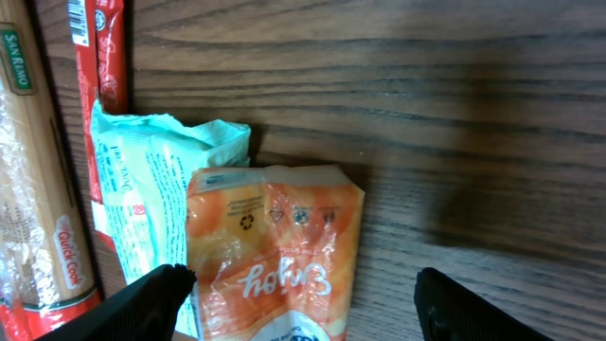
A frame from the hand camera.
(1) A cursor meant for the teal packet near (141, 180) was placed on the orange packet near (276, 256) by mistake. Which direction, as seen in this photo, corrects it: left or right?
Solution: Left
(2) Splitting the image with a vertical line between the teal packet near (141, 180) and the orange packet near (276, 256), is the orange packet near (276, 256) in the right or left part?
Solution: Right
